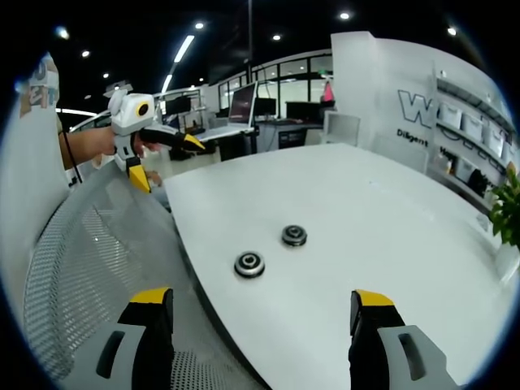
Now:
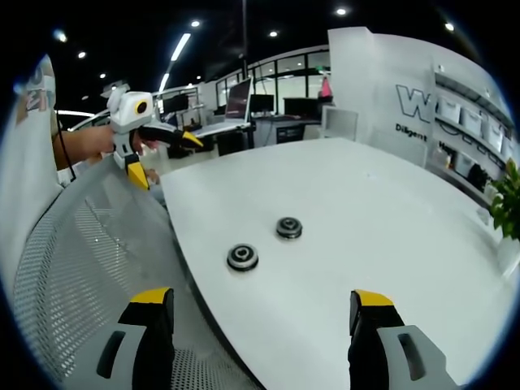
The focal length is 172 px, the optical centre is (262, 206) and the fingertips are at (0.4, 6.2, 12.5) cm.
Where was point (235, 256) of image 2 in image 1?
[242, 263]
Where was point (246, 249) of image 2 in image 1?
[253, 257]
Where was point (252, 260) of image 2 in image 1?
[259, 268]
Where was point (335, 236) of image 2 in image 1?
[338, 243]
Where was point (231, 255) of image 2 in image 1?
[239, 262]
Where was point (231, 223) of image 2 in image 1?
[236, 229]
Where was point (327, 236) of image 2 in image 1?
[330, 244]
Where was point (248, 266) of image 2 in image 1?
[255, 274]
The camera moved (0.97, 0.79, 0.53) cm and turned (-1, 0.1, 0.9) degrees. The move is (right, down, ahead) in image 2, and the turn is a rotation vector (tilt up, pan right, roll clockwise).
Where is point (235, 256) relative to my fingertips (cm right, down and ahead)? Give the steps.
Match in image 1: (242, 263)
Lens distortion: small
Without the rotation = (242, 263) rotated by (1, -0.1, -0.9) degrees = (243, 260)
Parallax in x = 243 - 235 = 8 px, too small to triangulate
Depth ≈ 22.6 cm
Right of the camera ≈ -3.7 cm
Down from the camera ≈ 6.8 cm
Offset = (right, down, depth) - fingertips = (-3.7, 6.8, 22.6) - (0.4, 6.2, 12.5) = (-4.1, 0.6, 10.1) cm
Is that point where the fingertips would close? no
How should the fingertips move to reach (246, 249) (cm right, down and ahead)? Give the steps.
Match in image 1: (253, 257)
Lens distortion: small
Without the rotation = (253, 257) rotated by (1, -0.1, -0.9) degrees = (254, 254)
Parallax in x = 254 - 246 = 8 px, too small to triangulate
Depth ≈ 23.5 cm
Right of the camera ≈ -2.2 cm
Down from the camera ≈ 6.1 cm
Offset = (right, down, depth) - fingertips = (-2.2, 6.1, 23.5) - (0.4, 6.2, 12.5) = (-2.6, -0.1, 11.0) cm
Is that point where the fingertips would close? no
